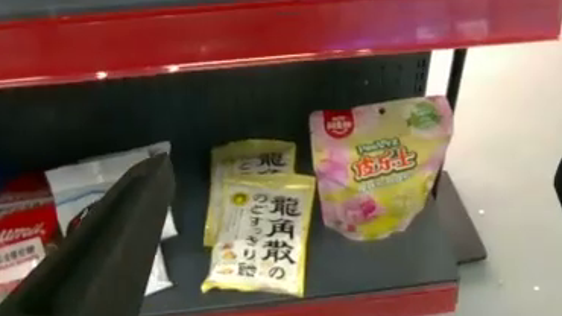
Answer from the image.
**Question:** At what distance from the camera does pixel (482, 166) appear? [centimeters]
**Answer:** 145 cm.

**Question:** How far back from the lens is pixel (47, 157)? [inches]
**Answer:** 33 in.

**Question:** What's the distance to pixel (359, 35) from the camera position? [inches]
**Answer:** 13 in.

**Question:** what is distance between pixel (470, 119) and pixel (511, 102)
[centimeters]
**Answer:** 17 cm.

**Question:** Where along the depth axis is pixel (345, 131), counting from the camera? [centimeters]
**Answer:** 58 cm.

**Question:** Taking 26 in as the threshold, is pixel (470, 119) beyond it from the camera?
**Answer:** Yes.

